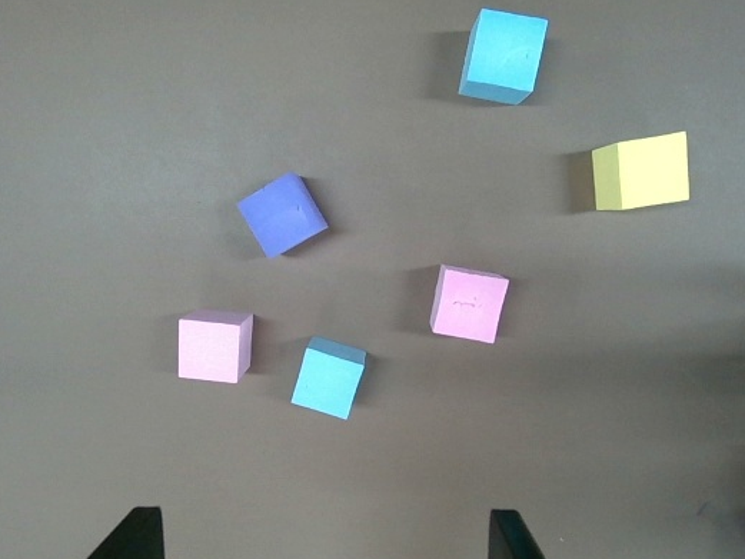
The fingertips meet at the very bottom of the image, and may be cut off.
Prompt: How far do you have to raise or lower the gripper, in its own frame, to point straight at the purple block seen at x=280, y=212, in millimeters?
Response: The gripper's vertical error to the purple block seen at x=280, y=212, expressed in its own frame, is 143 mm up.

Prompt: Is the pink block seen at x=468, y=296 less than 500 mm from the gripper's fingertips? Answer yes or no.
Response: yes

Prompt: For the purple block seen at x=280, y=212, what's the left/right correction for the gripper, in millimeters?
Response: Just about 65 mm left.

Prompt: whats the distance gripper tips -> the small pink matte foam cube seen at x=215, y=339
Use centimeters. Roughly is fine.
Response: The fingertips are 41 cm from the small pink matte foam cube seen at x=215, y=339.

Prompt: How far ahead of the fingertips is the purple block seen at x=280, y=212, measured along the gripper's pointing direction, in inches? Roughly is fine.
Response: About 15 in, forward only.

